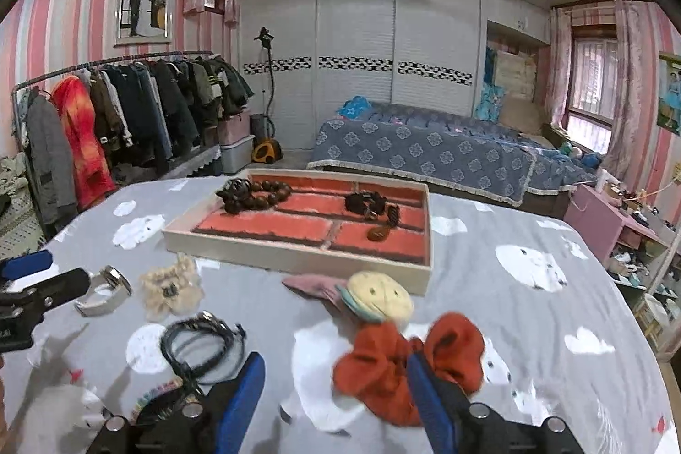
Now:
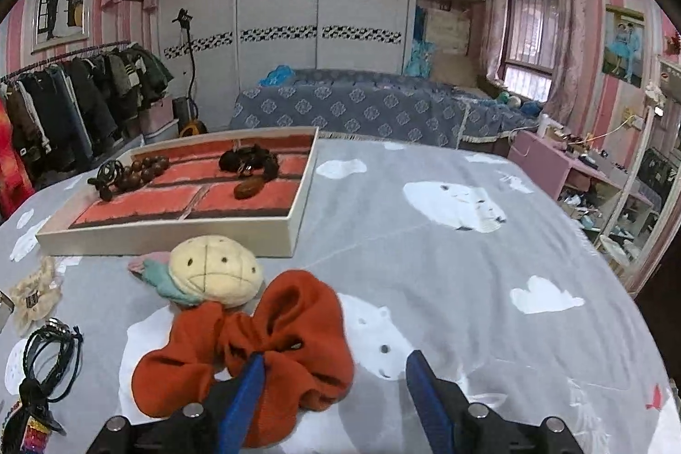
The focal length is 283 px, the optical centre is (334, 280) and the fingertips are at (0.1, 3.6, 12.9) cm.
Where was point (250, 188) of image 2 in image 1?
[381, 233]
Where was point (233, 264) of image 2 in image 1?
[402, 298]
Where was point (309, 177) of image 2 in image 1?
[431, 233]
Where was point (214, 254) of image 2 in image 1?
[388, 288]
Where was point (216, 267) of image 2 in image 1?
[392, 298]
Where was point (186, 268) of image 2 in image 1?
[370, 295]
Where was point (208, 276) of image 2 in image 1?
[388, 303]
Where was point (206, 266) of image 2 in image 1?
[386, 297]
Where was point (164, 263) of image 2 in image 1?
[344, 288]
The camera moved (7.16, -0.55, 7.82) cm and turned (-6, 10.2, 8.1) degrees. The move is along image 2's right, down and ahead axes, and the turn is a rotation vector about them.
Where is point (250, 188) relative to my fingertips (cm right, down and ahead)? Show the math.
Same point in image 1: (381, 233)
Lens distortion: too large to triangulate
Depth: about 26.8 cm
Right of the camera: about -8.5 cm
Down from the camera: about -9.4 cm
From the fingertips = (right, down, depth) - fingertips = (-8.5, -9.4, 26.8) - (0.1, 3.6, 12.9) = (-8.6, -13.0, 13.9) cm
Between the fingers? no
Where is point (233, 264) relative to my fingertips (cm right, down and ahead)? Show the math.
Same point in image 1: (402, 298)
Lens distortion: small
Without the rotation = (402, 298) rotated by (6, -10.2, -8.1) degrees = (350, 262)
Disparity in x = 350 - 233 = 117 px
Pixels from centre = 350 - 334 = 16 px
Depth = (focal length * move right - pixels from centre * move ahead) / disparity = (283 * 7.16 - 16 * 7.82) / 117 = (2026.28 - 125.12) / 117 = 1901.16 / 117 = 16.2 cm
Right of the camera: about -6.0 cm
Down from the camera: about -1.0 cm
From the fingertips = (right, down, depth) - fingertips = (-6.0, -1.0, 16.2) - (0.1, 3.6, 12.9) = (-6.1, -4.6, 3.3) cm
Between the fingers? no
